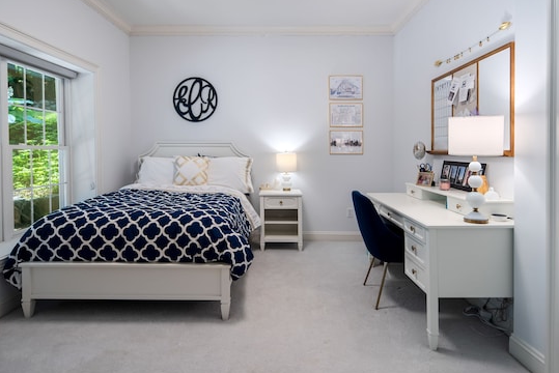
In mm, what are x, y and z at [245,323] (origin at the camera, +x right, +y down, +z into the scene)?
(-223, 884, 2383)

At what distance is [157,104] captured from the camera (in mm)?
4384

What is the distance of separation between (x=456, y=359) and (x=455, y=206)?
895mm

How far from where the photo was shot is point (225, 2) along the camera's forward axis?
11.8ft

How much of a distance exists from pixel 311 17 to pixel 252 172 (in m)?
1.88

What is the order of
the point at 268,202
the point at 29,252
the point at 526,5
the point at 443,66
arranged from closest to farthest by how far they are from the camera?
1. the point at 526,5
2. the point at 29,252
3. the point at 443,66
4. the point at 268,202

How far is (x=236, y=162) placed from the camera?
4214 millimetres

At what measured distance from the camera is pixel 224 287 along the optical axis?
2.39 metres

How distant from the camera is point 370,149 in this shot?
448 cm

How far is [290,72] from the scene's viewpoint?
439cm

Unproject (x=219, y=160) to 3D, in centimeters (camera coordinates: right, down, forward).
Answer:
(-70, -31, 422)

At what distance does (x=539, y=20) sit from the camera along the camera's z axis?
178cm

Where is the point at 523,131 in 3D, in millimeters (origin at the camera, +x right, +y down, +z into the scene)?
(1245, -286, 1929)

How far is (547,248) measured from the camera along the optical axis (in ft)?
5.84

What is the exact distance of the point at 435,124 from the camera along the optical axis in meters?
3.27

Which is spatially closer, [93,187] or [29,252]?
[29,252]

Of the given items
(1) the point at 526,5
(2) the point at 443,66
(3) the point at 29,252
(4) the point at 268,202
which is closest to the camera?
(1) the point at 526,5

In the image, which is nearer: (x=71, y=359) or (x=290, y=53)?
(x=71, y=359)

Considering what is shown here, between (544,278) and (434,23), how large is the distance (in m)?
2.41

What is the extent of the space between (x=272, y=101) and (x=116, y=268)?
275cm

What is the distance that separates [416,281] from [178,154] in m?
3.09

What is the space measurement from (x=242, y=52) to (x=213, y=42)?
14.4 inches

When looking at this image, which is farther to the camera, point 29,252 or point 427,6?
point 427,6
